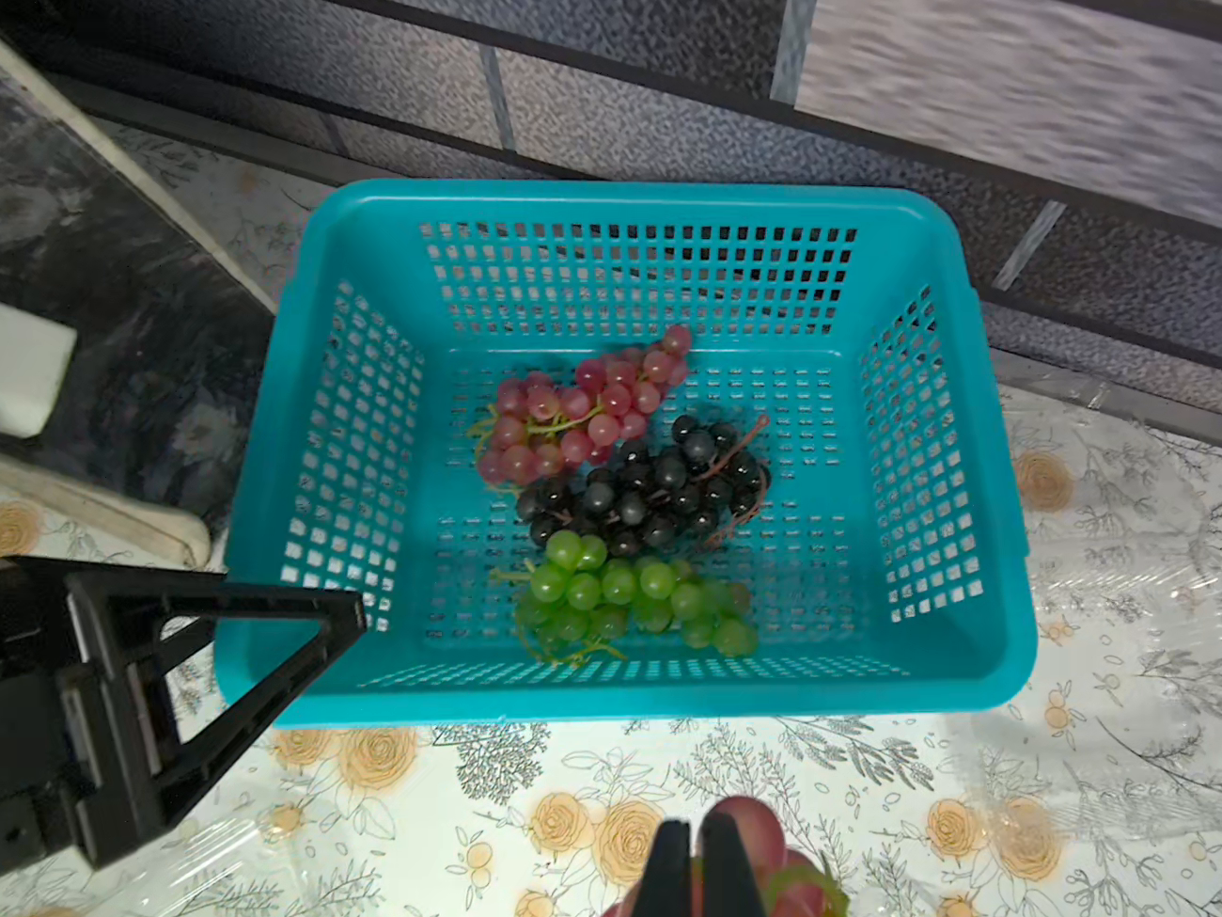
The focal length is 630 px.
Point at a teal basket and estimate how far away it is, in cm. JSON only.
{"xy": [462, 283], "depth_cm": 38.9}
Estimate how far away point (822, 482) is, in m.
0.409
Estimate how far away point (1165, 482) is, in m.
0.424
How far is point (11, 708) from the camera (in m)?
0.153
